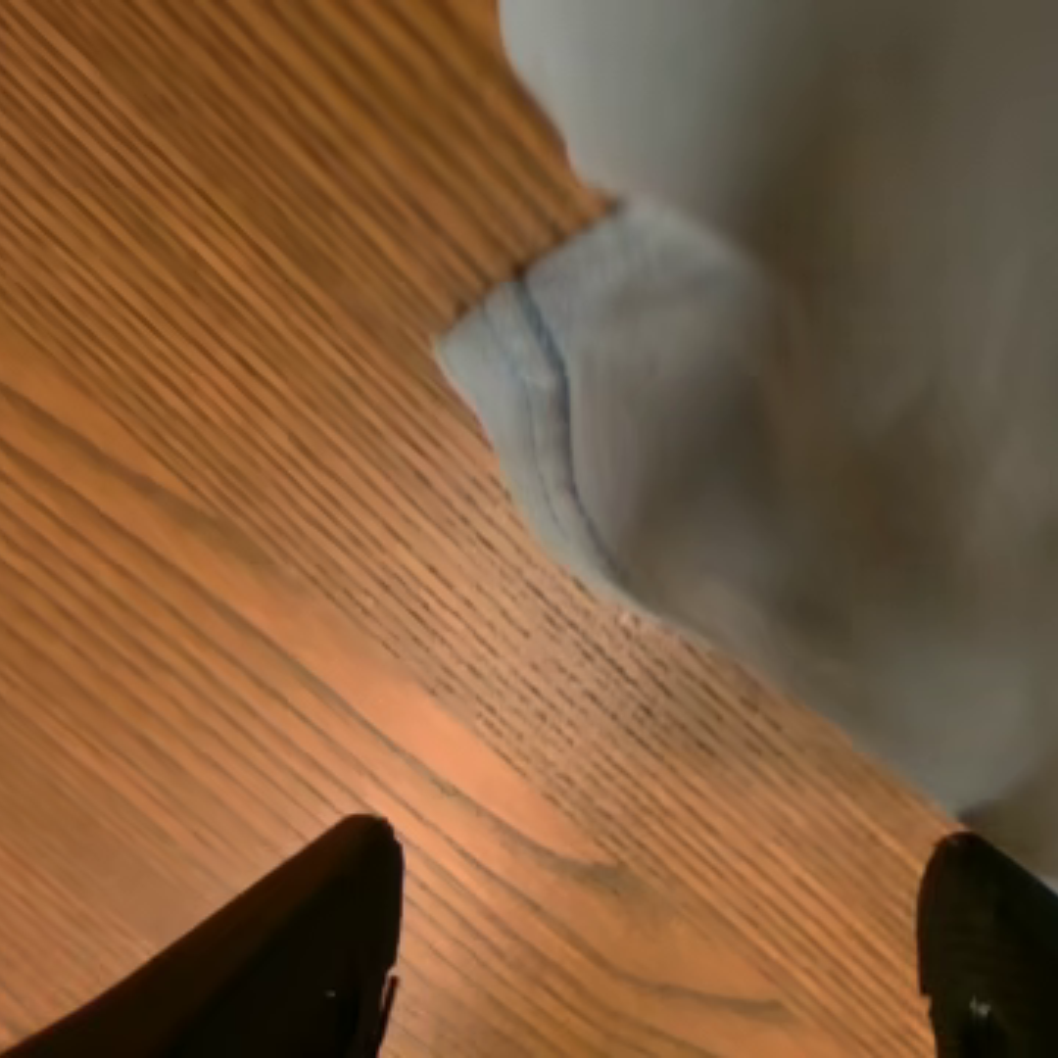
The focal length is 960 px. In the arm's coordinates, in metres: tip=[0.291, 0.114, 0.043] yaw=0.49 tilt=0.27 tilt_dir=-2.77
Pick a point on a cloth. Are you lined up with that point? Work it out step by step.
Cloth: at (1047, 392)
Where the gripper would land: (754, 627)
Gap right in the image ≈ 0.034 m
Gap up in the image ≈ 0.038 m
Image right, in the arm's axes = (cos(yaw), sin(yaw)) = (cos(0.49), sin(0.49)) = (0.882, 0.471)
Image up, in the arm's axes = (-sin(yaw), cos(yaw)) = (-0.471, 0.882)
Move = gap right × image right + gap up × image up = 0.034 × (0.882, 0.471) + 0.038 × (-0.471, 0.882) = (0.012, 0.050) m
New position = tip + move = (0.291, 0.114) + (0.012, 0.050) = (0.303, 0.164) m
Length of the move = √(0.012² + 0.050²) = 0.051 m
Lined up (within 0.02 m)? 0.051 ≥ 0.02, so no
